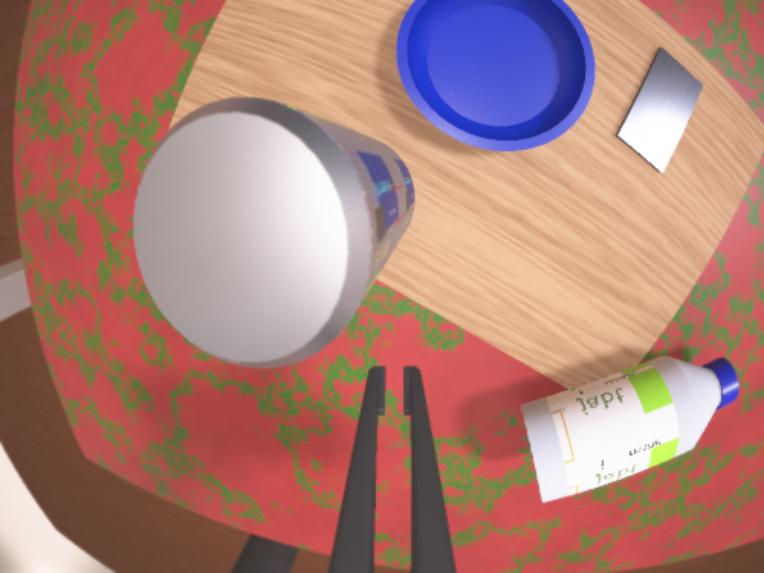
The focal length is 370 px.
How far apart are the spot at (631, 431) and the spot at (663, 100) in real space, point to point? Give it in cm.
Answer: ~18 cm
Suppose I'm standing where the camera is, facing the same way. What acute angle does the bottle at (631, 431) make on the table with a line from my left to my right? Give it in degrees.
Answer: ~22°
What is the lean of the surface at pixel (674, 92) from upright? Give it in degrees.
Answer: ~90°
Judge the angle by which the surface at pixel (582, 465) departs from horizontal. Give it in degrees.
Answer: ~18°
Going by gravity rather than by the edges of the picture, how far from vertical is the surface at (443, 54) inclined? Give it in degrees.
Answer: ~90°
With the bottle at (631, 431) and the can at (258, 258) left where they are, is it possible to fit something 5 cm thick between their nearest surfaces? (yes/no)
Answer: Yes
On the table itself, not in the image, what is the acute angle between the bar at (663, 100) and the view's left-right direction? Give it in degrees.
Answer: ~63°
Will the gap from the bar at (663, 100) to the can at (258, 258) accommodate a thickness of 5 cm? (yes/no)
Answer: Yes
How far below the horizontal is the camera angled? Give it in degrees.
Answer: ~70°
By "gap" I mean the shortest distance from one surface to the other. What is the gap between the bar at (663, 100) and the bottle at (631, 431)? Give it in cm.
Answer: ~10 cm
